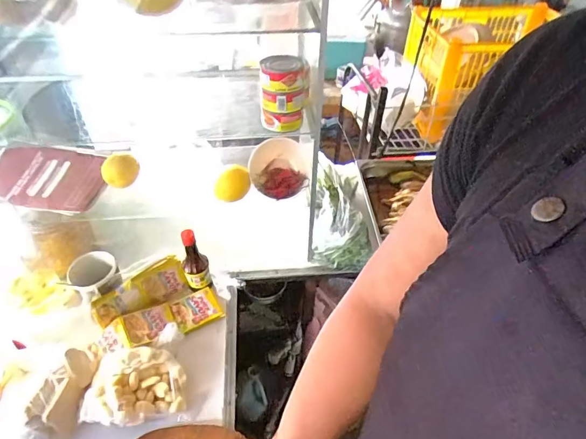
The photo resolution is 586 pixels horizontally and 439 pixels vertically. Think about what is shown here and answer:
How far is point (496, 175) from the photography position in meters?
0.25

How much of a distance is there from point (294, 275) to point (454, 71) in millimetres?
663

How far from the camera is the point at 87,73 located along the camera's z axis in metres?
0.80

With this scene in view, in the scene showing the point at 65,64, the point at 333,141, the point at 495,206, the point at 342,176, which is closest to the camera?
the point at 495,206

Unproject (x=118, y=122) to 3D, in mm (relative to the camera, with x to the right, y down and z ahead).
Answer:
(-395, -221, 923)

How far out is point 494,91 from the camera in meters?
0.26

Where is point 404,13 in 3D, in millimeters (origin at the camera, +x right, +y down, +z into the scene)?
(642, -1184, 2338)

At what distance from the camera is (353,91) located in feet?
3.87

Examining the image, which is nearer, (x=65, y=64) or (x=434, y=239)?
(x=434, y=239)

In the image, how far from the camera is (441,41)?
3.627 feet

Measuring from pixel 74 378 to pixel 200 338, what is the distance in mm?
211

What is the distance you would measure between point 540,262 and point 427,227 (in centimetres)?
15.0

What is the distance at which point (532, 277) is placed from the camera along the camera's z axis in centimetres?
20.0

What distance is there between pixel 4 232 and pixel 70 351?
45.99 inches

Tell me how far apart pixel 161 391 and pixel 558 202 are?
1.993ft

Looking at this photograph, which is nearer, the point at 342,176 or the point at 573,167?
the point at 573,167

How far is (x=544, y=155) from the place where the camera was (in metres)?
0.22

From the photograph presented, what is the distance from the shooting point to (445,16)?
3.822ft

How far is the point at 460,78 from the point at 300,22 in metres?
0.47

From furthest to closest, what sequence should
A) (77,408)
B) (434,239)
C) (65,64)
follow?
(65,64) → (77,408) → (434,239)

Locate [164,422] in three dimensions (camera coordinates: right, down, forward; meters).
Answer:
(-0.195, 0.308, 0.619)

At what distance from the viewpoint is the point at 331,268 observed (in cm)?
82.4

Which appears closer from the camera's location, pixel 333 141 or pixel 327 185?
pixel 327 185
